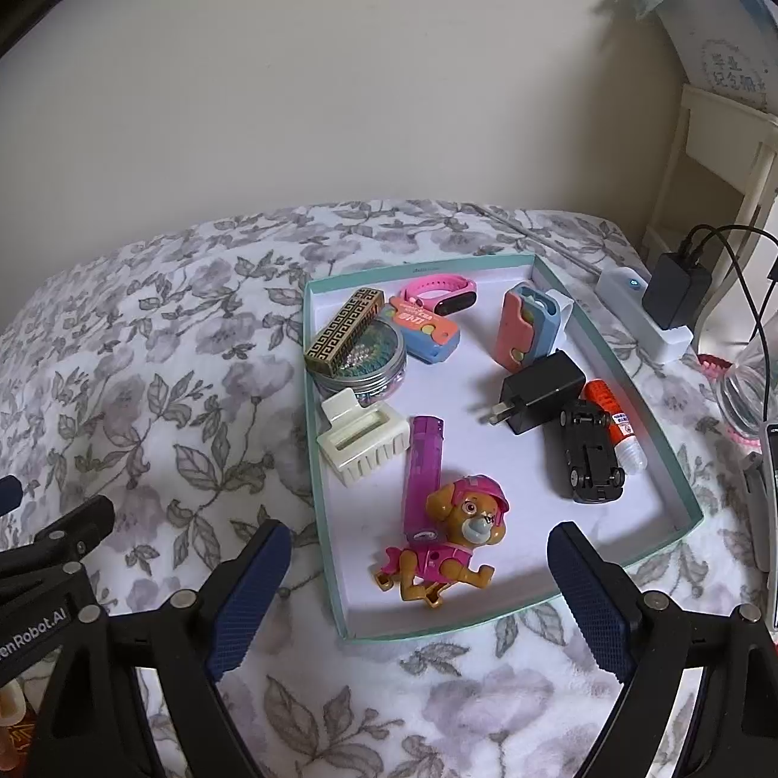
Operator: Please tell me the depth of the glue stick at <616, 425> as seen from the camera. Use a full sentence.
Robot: The distance from the camera to the glue stick at <616, 425> is 22.8 cm.
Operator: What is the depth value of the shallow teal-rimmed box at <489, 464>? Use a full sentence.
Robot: In this image, the depth of the shallow teal-rimmed box at <489, 464> is roughly 23.6 cm.
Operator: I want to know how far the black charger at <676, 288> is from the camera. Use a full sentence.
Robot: Along the camera's viewing axis, the black charger at <676, 288> is 24.1 cm out.
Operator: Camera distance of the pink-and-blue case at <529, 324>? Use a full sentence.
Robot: The camera sees the pink-and-blue case at <529, 324> at a depth of 23.7 cm.
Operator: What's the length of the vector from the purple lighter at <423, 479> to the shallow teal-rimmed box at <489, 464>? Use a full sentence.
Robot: Measured in 3D, the distance from the purple lighter at <423, 479> to the shallow teal-rimmed box at <489, 464> is 4.7 cm.
